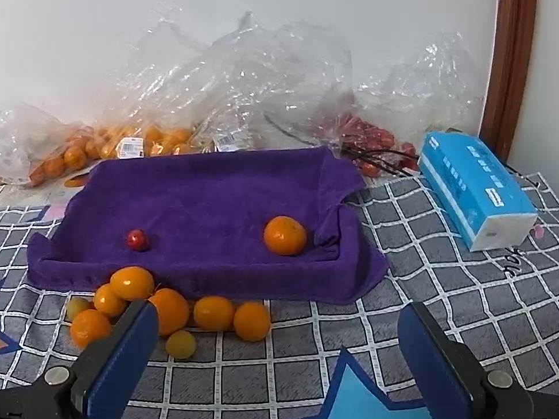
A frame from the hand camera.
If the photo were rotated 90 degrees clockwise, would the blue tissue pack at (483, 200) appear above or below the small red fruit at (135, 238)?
below
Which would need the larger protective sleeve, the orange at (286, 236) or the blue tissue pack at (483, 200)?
the blue tissue pack
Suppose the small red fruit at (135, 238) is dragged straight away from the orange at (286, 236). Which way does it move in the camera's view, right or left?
left
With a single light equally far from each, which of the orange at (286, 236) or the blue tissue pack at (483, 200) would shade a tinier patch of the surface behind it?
the orange
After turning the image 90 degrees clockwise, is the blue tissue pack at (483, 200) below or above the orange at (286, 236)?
below
